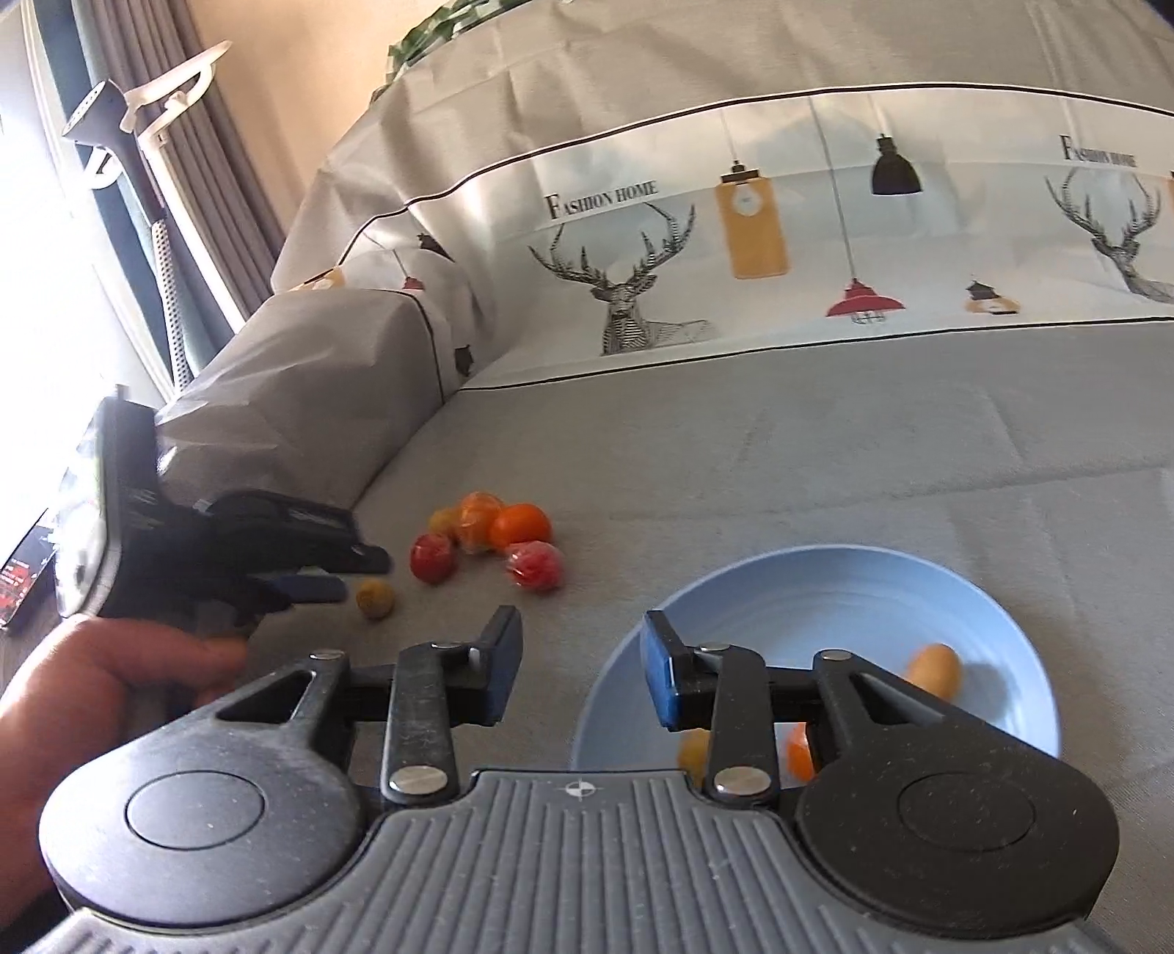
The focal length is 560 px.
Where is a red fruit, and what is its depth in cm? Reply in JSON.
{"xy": [434, 558], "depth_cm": 35.2}
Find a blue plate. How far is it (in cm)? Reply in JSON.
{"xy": [789, 604], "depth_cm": 25.1}
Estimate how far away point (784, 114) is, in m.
0.440
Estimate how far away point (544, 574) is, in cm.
31.6
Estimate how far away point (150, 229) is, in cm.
56.8
